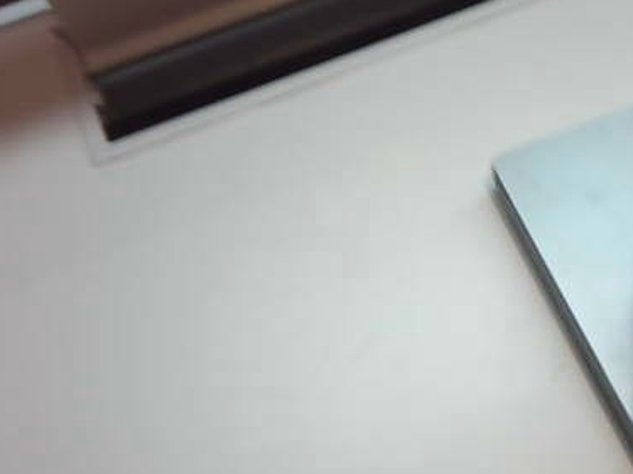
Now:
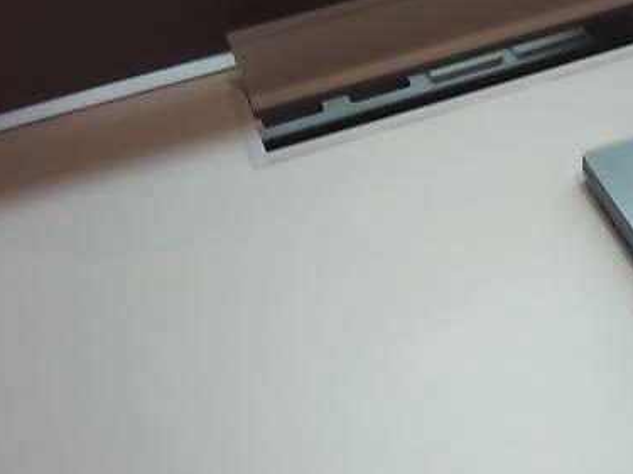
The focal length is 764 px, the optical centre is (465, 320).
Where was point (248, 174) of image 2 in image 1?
[89, 175]
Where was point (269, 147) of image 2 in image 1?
[110, 135]
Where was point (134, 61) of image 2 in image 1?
out of view
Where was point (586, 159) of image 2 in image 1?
[495, 168]
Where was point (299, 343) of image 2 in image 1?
[162, 432]
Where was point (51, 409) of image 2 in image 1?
out of view
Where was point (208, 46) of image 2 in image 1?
out of view
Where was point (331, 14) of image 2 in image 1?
out of view
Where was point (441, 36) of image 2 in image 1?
out of view
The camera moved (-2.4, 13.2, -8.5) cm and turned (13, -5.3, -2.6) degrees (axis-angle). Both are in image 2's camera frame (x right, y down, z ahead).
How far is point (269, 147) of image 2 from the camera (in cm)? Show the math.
Match in image 1: (110, 135)
Lens distortion: small
Corrected for the turn = (110, 135) rotated by (-13, 5.3, 2.6) degrees = (206, 302)
Shift in y = 302 - 147 = 155 px
Pixels from centre = 302 - 320 = -18 px
Depth = (focal length * move down - pixels from centre * move ahead) / shift = (764 * 13.2 - (-18) * (-8.5)) / 155 = (10084.8 - 153) / 155 = 9931.8 / 155 = 64.1 cm
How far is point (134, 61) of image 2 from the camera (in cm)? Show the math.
Match in image 1: out of view, so can't triangulate
Estimated depth ~ 67.9 cm
